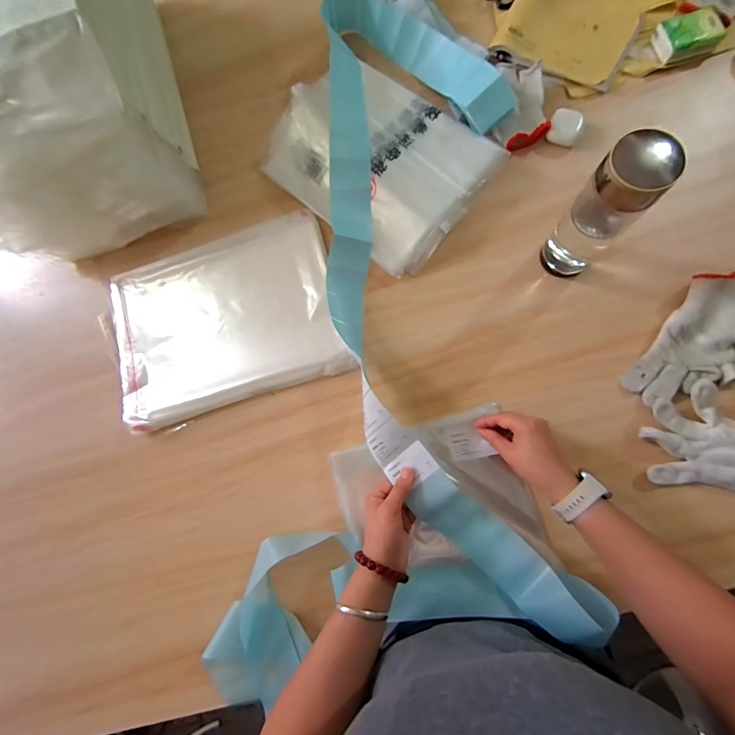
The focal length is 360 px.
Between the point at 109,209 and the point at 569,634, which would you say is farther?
the point at 109,209

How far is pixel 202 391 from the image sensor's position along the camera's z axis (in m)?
0.542

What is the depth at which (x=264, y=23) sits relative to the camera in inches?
23.54

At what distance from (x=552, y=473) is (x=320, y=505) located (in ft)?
0.981

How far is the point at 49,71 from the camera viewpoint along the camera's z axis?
1.246 ft

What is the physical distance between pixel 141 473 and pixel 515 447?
1.808ft

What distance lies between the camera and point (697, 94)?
509mm

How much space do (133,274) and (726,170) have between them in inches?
34.63

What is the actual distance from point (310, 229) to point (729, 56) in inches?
25.63

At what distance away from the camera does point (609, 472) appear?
0.458 meters

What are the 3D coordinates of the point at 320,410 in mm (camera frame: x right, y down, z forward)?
(-68, 63, 524)

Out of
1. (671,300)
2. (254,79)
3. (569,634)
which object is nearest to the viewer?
(569,634)

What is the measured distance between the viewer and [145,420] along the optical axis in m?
0.525

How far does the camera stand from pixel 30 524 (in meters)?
0.571

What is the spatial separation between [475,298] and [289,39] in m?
0.541

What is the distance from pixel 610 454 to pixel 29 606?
2.838 ft

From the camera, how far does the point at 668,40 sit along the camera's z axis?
0.505 m

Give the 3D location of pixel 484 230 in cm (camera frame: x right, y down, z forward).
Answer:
(16.9, -19.9, 51.9)

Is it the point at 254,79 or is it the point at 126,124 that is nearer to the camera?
the point at 126,124

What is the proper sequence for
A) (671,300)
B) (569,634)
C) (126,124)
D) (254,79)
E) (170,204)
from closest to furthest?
(569,634) → (126,124) → (671,300) → (170,204) → (254,79)

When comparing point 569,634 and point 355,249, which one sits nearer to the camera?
point 569,634

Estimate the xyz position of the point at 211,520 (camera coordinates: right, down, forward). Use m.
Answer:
(-0.228, 0.223, 0.522)

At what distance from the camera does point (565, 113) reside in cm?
50.8
